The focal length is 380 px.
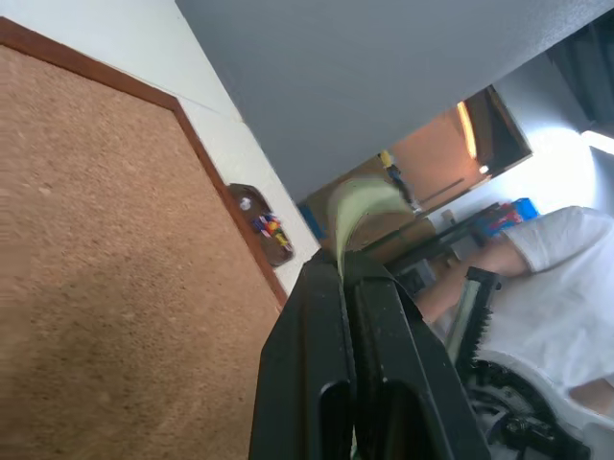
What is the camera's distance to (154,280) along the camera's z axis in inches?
7.27

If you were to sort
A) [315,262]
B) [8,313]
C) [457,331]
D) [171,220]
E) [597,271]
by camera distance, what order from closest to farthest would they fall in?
[315,262]
[8,313]
[457,331]
[171,220]
[597,271]

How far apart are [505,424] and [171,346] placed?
15.4 cm

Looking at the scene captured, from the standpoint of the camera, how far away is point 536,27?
2.117 ft

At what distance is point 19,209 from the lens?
138 mm

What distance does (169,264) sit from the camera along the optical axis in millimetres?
201

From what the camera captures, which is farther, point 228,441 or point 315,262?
point 228,441

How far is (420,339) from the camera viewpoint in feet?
0.215

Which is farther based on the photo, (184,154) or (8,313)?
(184,154)

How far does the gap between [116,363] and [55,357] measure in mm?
23

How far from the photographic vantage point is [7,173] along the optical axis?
0.141m

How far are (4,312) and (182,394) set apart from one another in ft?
0.251

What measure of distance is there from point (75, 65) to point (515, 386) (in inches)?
11.44

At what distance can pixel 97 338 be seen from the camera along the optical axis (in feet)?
0.458

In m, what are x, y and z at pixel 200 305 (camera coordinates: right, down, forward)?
(-0.059, 0.039, 0.208)

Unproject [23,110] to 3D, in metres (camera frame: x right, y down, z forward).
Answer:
(-0.126, -0.056, 0.165)

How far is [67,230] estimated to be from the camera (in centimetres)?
15.3
